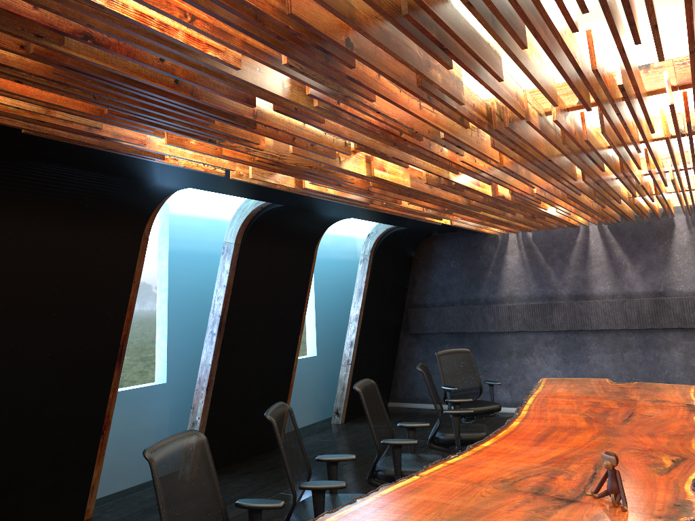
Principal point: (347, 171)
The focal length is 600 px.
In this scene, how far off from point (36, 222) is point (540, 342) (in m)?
7.89

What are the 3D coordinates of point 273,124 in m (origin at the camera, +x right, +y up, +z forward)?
(-0.43, 0.27, 3.45)

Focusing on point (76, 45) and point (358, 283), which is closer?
point (76, 45)

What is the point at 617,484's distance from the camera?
311 centimetres

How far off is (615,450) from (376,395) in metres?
2.07

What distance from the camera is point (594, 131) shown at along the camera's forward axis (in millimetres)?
4434

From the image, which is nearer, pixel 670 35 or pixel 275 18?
pixel 275 18

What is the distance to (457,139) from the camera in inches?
153

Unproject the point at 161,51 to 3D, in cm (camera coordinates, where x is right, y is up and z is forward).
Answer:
(-75, 48, 240)

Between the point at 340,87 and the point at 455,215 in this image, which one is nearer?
the point at 340,87

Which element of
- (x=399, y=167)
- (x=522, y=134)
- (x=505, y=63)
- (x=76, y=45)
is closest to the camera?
(x=76, y=45)

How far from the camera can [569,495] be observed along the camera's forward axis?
324 centimetres

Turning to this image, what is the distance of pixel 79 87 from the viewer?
2.68m

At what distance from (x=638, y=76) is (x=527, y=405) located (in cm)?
393

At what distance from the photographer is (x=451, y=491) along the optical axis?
3406 mm

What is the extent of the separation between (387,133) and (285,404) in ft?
7.04

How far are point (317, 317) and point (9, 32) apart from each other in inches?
343

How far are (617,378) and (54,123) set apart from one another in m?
8.92

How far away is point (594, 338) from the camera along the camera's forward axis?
30.8ft

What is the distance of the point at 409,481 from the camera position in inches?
143

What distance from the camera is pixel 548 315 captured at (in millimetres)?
9758

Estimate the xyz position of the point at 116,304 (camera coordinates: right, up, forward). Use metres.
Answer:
(-2.20, -1.28, 5.68)

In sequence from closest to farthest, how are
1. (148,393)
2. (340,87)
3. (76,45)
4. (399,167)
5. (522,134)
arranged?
(76,45) < (340,87) < (522,134) < (399,167) < (148,393)
